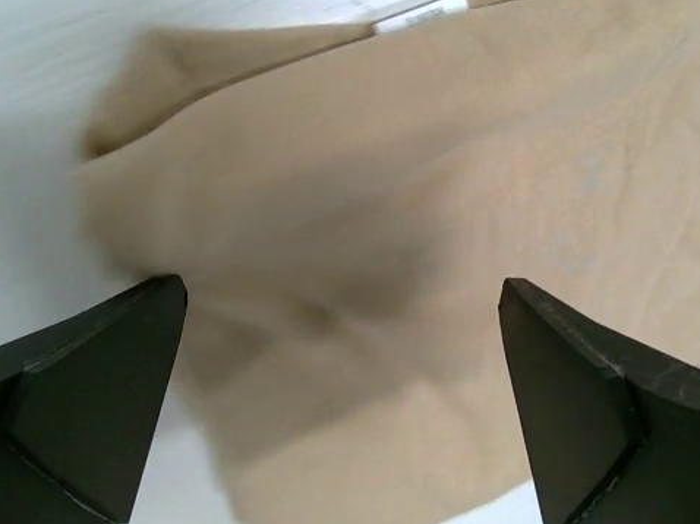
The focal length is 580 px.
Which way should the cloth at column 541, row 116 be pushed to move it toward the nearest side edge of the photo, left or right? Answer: right
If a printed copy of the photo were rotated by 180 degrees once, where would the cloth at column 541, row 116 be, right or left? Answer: left
